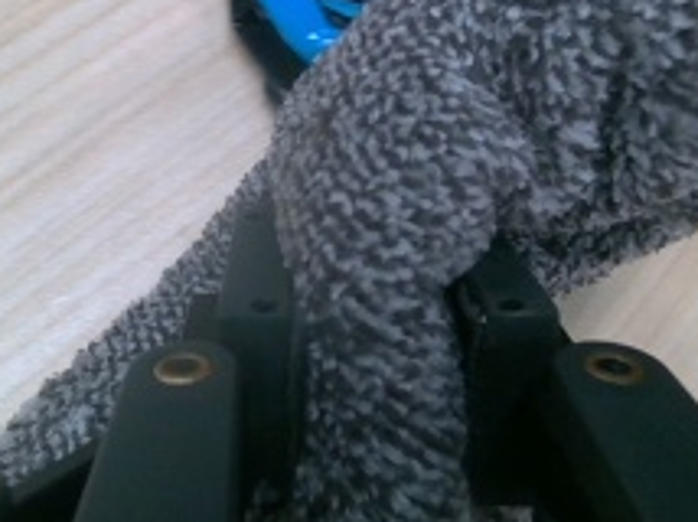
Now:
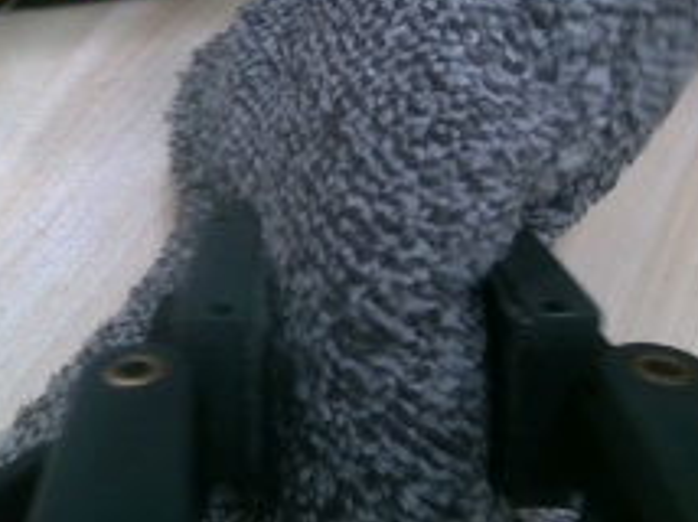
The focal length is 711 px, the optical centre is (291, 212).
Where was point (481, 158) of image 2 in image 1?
moved
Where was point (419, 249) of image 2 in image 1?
moved
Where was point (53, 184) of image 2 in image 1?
hidden
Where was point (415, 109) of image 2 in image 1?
moved
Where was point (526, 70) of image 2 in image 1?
moved
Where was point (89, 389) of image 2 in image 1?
on the gripper
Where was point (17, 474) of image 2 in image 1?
on the gripper
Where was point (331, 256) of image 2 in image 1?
moved
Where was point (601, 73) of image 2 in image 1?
moved
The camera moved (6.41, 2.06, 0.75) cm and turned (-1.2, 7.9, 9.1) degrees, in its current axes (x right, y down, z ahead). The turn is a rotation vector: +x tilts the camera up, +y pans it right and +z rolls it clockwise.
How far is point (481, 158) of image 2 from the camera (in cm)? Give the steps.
Same point in image 1: it moved, so can't triangulate
Depth ≈ 7.7 cm
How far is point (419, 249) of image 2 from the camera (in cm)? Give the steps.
Same point in image 1: it moved, so can't triangulate
Depth ≈ 7.6 cm
